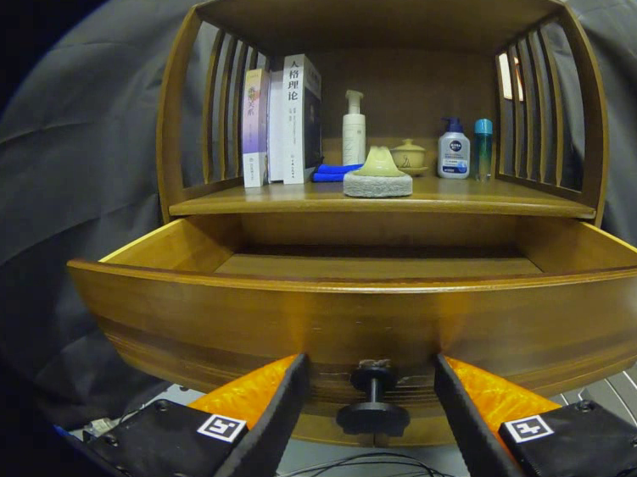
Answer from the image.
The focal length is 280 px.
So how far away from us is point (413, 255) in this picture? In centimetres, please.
40.8 centimetres
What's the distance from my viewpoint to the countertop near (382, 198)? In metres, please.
0.267 metres
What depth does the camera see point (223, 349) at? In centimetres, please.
15.3 centimetres
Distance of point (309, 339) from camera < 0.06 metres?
no
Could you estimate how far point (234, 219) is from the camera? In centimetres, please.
46.3 centimetres
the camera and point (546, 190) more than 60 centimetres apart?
no
